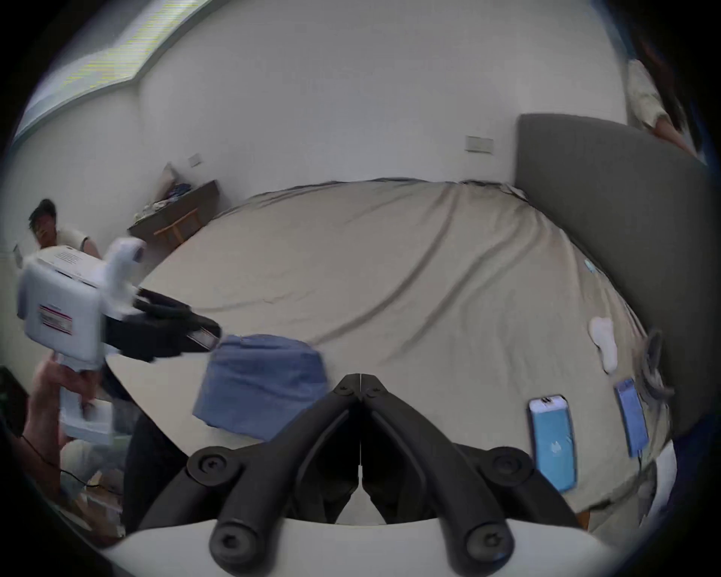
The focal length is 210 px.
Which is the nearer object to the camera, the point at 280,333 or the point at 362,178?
the point at 280,333

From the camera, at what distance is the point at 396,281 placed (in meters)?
0.482

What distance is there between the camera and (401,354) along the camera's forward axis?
0.342 m

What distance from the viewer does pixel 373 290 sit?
1.539ft

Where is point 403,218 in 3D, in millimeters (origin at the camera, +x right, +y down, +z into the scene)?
(159, -258, 749)

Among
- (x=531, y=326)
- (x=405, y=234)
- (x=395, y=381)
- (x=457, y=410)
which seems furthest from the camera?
(x=405, y=234)

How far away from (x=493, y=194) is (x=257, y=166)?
1.576 m

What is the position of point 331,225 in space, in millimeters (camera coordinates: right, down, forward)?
(-108, -234, 765)

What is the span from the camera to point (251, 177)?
1366mm

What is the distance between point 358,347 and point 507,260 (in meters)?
0.467

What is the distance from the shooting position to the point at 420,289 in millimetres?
453

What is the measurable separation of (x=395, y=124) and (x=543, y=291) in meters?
1.172

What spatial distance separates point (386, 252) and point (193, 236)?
1.195m

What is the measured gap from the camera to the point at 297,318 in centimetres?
43.1

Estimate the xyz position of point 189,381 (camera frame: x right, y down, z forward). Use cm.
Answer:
(-35.4, 19.1, 32.1)

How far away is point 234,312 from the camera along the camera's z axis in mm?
467

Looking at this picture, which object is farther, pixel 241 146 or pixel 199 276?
pixel 241 146

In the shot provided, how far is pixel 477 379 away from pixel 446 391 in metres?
0.057

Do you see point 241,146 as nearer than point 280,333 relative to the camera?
No

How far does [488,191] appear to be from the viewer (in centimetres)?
99.0

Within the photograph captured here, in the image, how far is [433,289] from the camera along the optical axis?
0.448 meters

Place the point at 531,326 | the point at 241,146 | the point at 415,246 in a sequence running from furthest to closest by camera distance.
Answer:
the point at 241,146 > the point at 415,246 > the point at 531,326

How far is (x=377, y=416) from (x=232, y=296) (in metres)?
0.566
